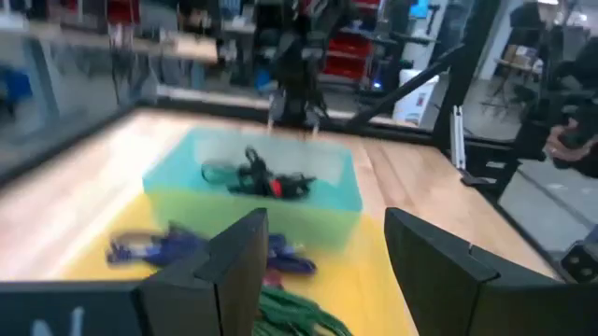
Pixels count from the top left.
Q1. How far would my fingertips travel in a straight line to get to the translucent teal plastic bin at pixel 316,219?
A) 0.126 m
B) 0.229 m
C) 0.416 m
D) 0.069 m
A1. B

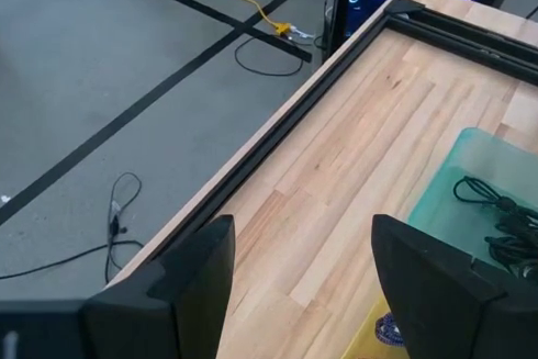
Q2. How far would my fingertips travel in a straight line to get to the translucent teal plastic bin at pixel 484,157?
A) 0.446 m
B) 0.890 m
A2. A

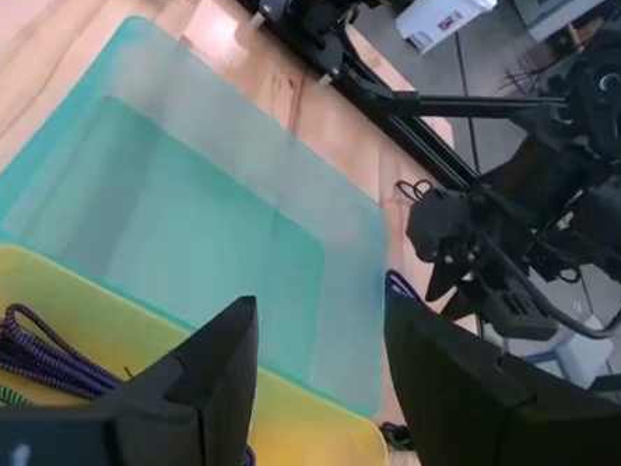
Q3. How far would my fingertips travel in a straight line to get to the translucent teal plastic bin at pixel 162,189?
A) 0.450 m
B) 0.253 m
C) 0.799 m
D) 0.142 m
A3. B

